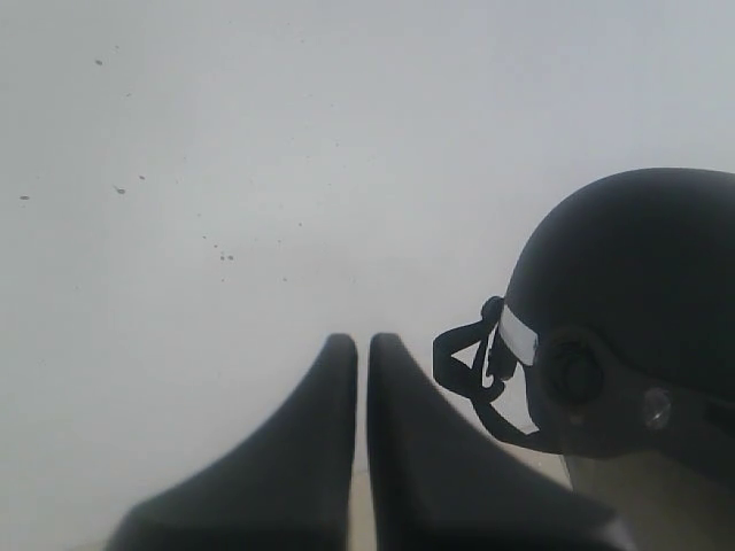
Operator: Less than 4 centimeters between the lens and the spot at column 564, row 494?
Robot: nope
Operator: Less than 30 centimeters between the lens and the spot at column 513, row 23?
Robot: nope
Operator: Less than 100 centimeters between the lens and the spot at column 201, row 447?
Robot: yep
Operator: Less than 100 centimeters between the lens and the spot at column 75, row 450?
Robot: yep
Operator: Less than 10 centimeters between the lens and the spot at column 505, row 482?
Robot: yep
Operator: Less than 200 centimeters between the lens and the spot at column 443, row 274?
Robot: yep
